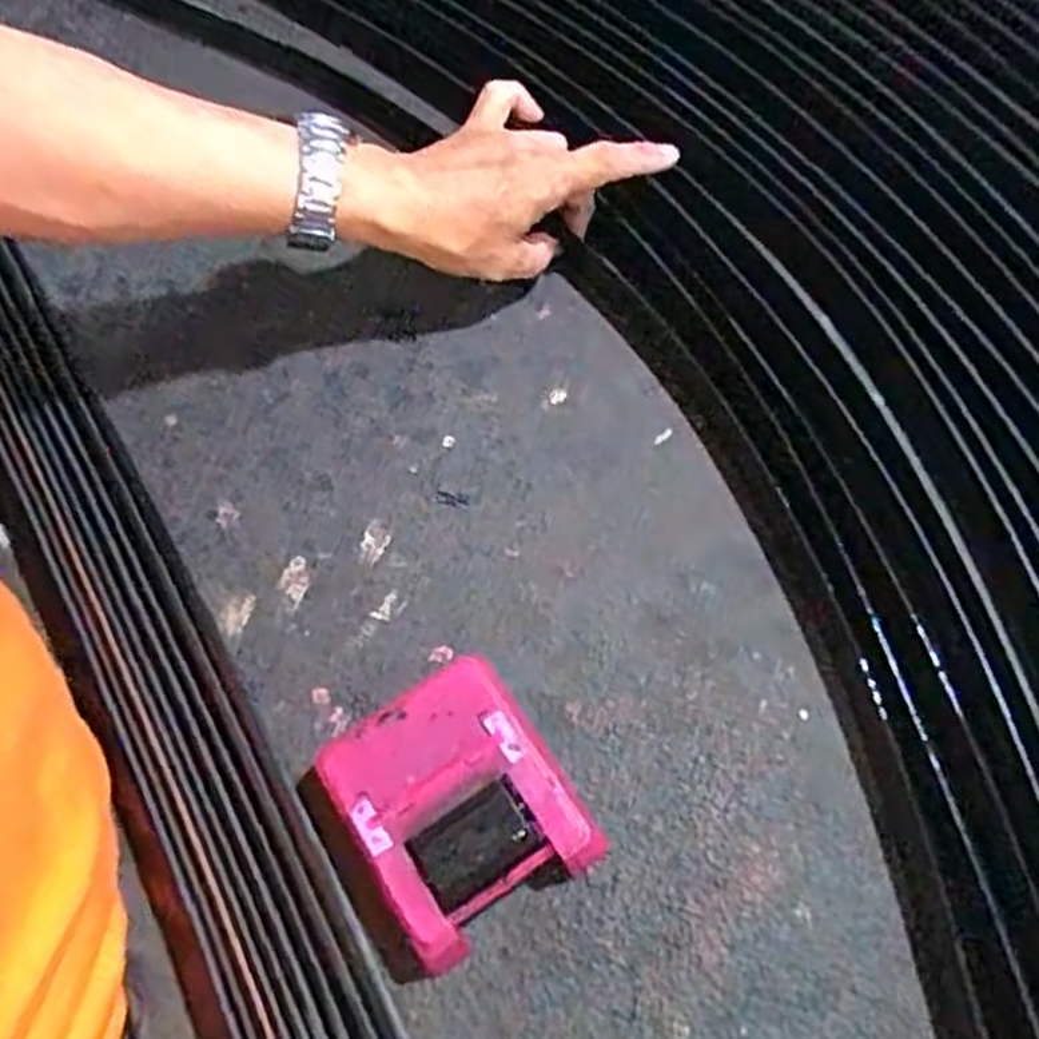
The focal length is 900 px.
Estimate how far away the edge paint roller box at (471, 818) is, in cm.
42.5
